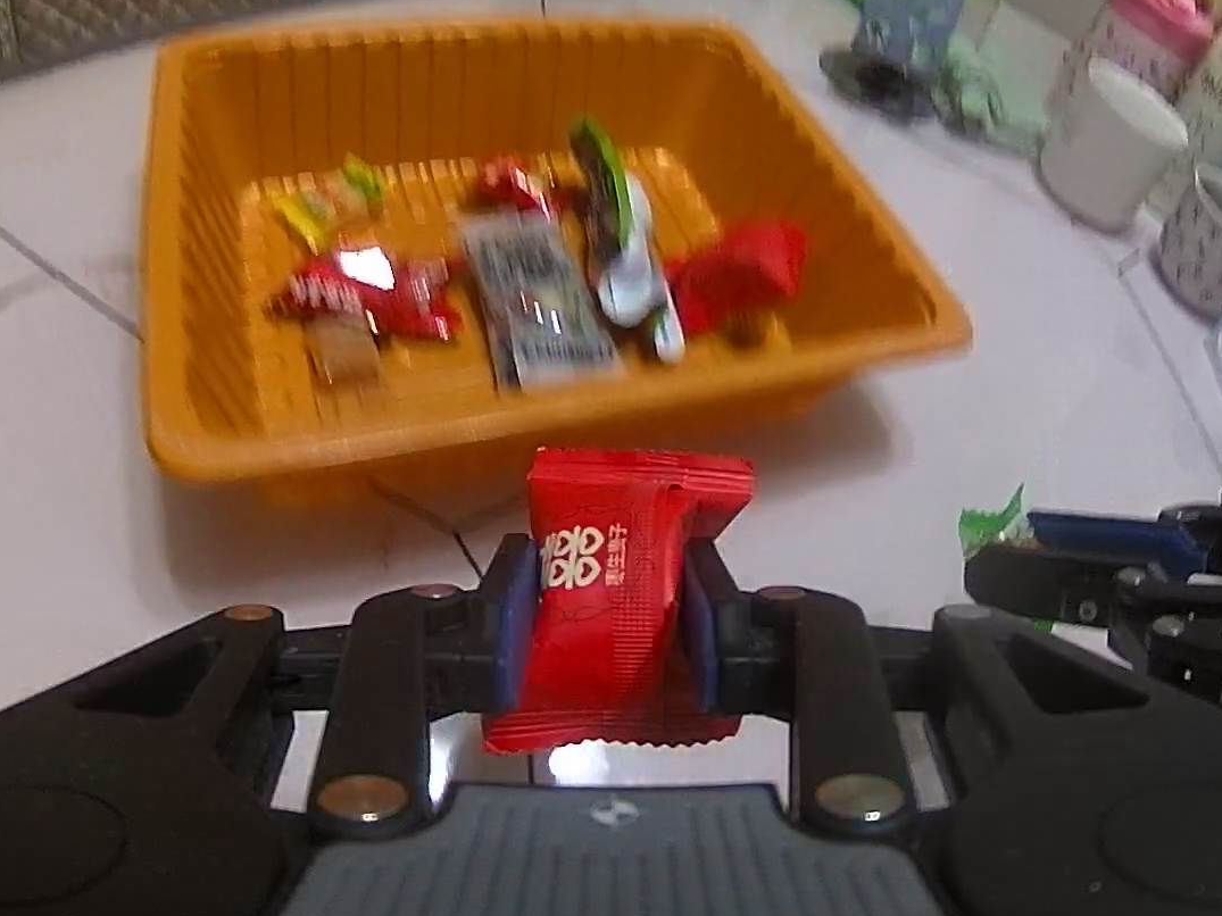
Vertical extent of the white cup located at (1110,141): 0.087 m
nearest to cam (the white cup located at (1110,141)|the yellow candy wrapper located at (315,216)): the yellow candy wrapper
